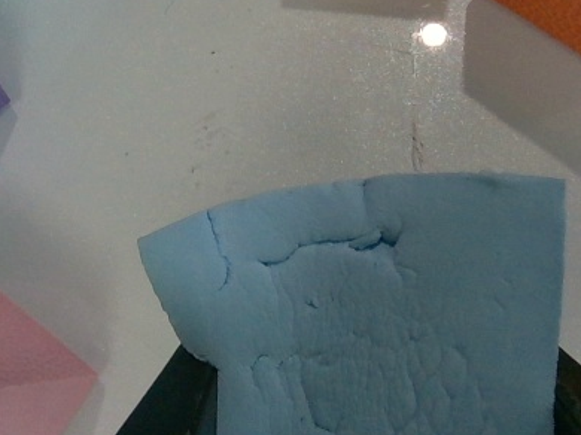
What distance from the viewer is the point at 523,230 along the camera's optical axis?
8.1cm

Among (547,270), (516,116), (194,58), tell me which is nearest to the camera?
(547,270)

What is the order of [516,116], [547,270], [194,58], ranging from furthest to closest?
[194,58] > [516,116] > [547,270]

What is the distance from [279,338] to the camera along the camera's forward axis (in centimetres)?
8.6

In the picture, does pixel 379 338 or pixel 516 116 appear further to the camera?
pixel 516 116

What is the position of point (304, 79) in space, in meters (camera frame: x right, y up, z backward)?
(0.005, 0.050, -0.213)

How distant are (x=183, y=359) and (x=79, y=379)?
12.6cm

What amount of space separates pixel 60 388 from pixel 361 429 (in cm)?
13.0

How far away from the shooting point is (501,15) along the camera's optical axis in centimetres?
20.4

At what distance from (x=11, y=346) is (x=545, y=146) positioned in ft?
0.59

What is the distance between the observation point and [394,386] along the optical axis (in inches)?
3.25

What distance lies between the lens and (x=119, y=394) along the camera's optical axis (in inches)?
8.02

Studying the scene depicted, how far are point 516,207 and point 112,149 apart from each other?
173 millimetres

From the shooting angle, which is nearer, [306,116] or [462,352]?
[462,352]

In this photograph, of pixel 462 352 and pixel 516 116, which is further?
pixel 516 116

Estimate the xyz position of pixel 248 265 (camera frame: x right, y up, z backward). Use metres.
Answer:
(-0.006, -0.007, -0.088)

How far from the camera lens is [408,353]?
0.08 m

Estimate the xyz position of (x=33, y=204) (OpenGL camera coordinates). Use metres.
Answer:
(-0.097, 0.005, -0.223)

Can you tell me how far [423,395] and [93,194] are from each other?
0.17m

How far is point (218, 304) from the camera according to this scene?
8.8 cm

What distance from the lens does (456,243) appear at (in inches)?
3.25

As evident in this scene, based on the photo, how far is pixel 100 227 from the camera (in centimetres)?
21.7

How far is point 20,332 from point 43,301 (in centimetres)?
2.3
